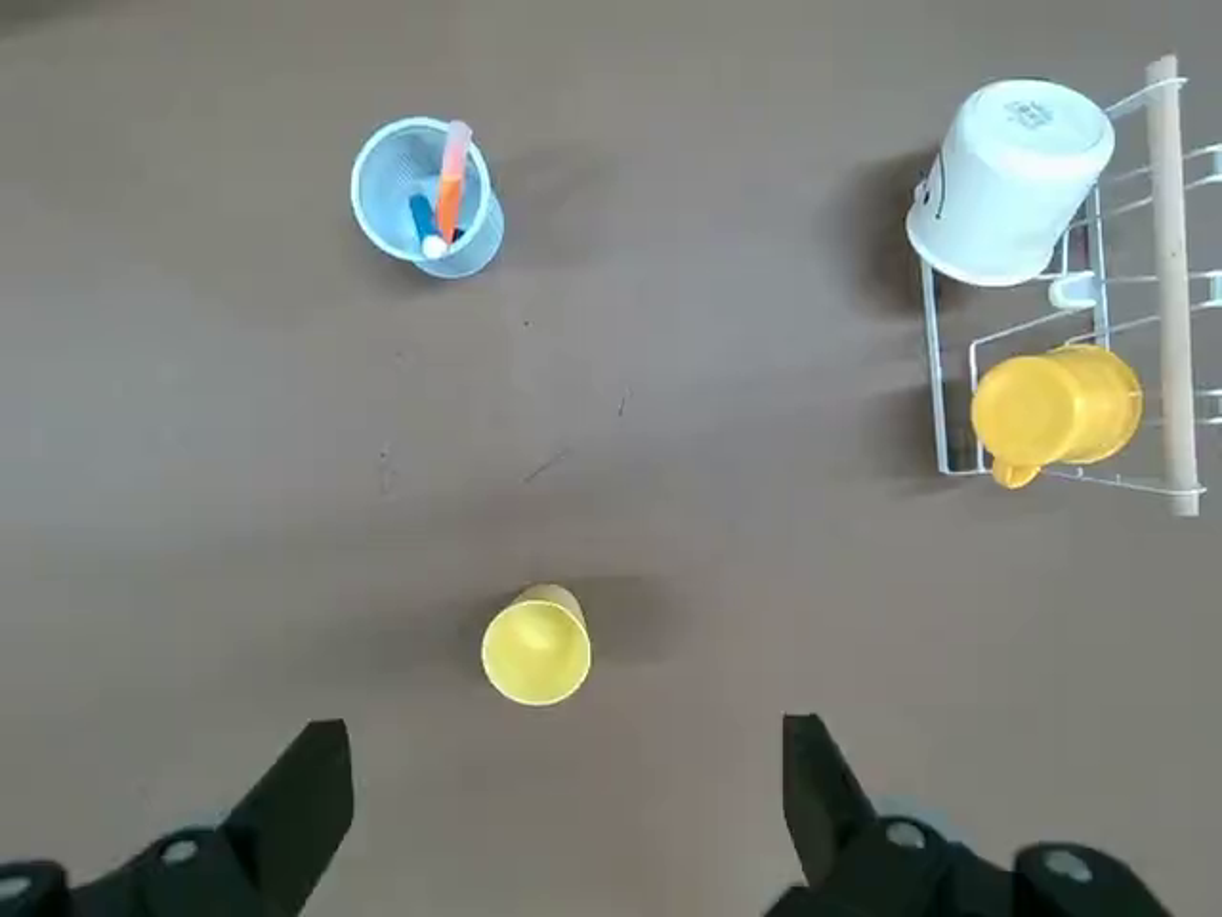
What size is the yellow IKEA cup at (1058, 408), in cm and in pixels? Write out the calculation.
Actual size ≈ 10.0 cm
Opposite edges: (978, 435), (1139, 382)
Size in the image = sqrt((1139 - 978)^2 + (435 - 382)^2) = 169 px
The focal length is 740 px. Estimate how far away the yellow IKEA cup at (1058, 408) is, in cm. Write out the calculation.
Distance = focal length * actual size / size in the image = 740 * 10.0 / 169 = 43.8 cm
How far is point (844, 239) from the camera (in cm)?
56.4
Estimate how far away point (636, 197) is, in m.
0.563
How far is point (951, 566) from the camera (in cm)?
58.9
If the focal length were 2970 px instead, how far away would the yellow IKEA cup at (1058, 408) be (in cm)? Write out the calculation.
Distance = focal length * actual size / size in the image = 2970 * 10.0 / 169 = 175.7 cm
